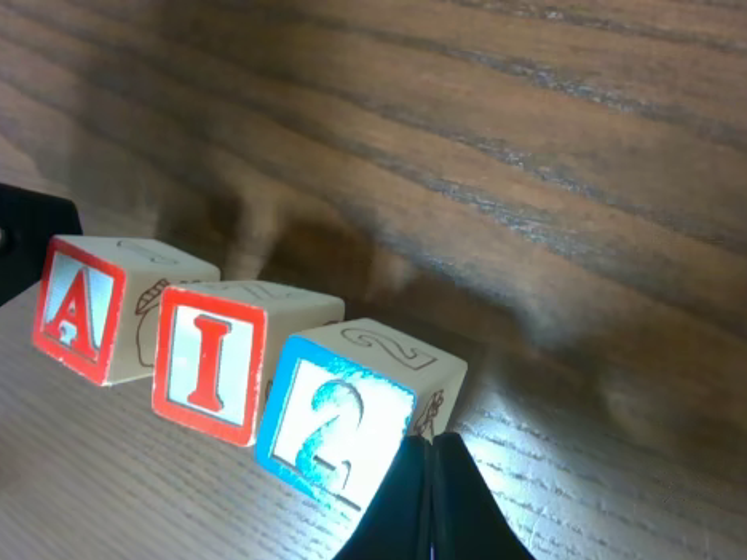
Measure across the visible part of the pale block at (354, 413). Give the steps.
Real size ~ 3.6 cm
Endpoints: (323, 496), (387, 328)
Apparent size = sqrt((387 - 323)**2 + (496 - 328)**2) = 180 px
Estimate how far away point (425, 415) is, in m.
0.098
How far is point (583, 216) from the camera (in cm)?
10.7
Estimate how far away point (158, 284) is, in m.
0.124
